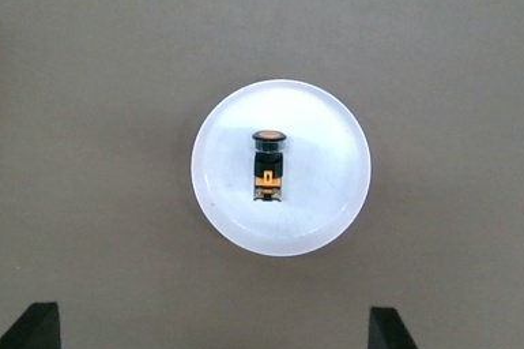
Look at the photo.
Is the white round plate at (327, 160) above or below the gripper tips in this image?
In the image, the white round plate at (327, 160) is above the gripper tips.
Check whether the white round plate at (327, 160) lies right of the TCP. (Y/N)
Y
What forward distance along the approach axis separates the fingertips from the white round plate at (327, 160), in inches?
Still 15.3 inches.
